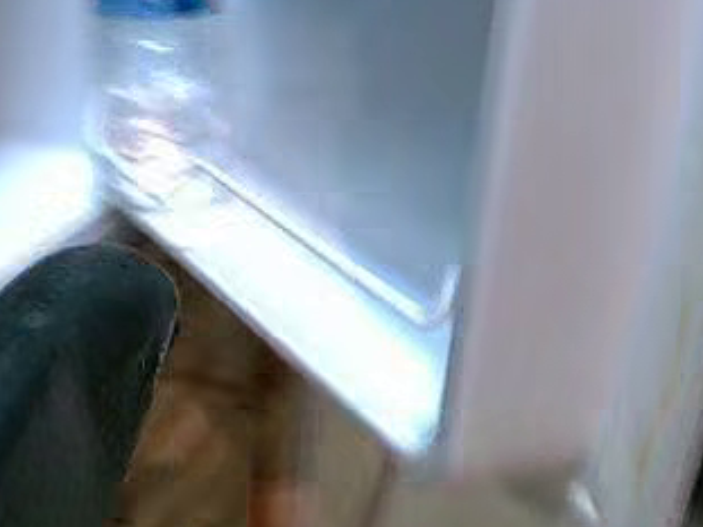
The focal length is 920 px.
Operator: Which is nearer to the camera, would you say: the surface at (148, 272) or the surface at (213, 152)? Tell me briefly.
Robot: It's the surface at (148, 272).
Operator: How far into the scene is the surface at (602, 378), counting from the camera? Tell me briefly.
Robot: The surface at (602, 378) sits about 0.272 m away.
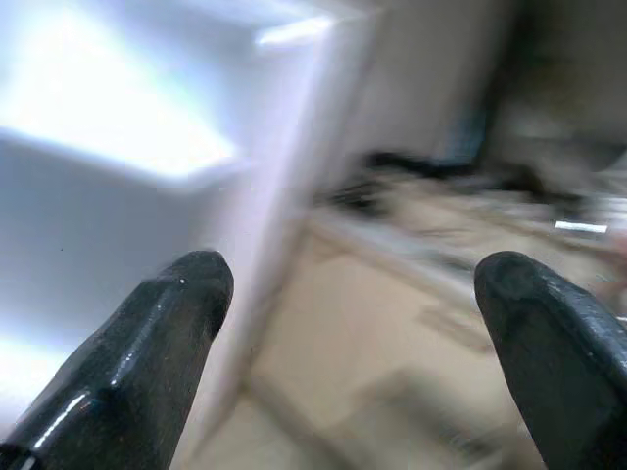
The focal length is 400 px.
Operator: Which is nearer to the camera, would you say: the surface at (477, 289) or the surface at (96, 361)? Tell me briefly.
Robot: It's the surface at (96, 361).
Operator: How far into the scene is the surface at (508, 265), counting from the camera? Tell me briefly.
Robot: The surface at (508, 265) sits about 0.088 m away.
